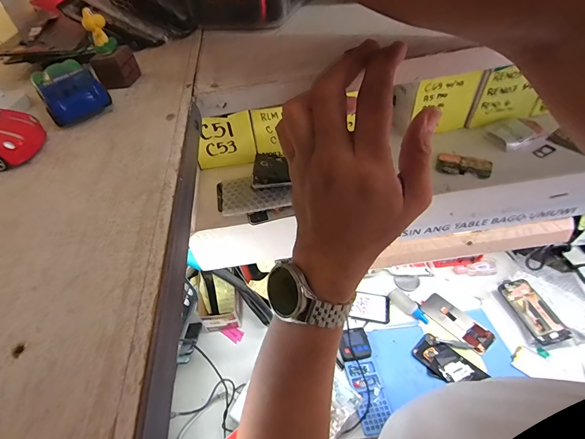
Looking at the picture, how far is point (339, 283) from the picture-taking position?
25.5 cm

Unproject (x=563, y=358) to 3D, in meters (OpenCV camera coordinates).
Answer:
(0.612, 0.316, 0.809)

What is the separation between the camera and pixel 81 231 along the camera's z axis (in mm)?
147

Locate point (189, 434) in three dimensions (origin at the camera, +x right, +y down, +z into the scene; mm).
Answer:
(-233, 484, 719)

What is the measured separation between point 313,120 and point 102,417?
0.617 feet

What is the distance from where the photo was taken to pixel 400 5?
0.568 feet

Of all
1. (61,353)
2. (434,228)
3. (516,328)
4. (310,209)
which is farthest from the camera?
(516,328)

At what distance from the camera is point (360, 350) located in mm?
802

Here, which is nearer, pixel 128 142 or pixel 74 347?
pixel 74 347

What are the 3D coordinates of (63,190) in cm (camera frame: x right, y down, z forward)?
(-12.5, -1.6, 16.7)

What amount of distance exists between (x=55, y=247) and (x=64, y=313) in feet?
0.136

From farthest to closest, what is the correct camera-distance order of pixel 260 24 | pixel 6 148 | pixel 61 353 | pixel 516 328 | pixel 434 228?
pixel 516 328, pixel 434 228, pixel 260 24, pixel 6 148, pixel 61 353

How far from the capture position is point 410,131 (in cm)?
24.8

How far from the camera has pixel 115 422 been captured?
0.090m

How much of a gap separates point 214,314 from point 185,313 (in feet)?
0.960

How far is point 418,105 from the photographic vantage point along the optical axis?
0.480 metres

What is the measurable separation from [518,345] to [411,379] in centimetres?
27.2

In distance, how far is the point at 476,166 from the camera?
469 millimetres

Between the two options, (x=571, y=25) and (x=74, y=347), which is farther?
(x=571, y=25)

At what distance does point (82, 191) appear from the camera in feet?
0.543

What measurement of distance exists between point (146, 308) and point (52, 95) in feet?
0.552

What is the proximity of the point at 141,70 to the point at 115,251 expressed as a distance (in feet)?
0.624

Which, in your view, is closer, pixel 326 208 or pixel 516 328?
pixel 326 208
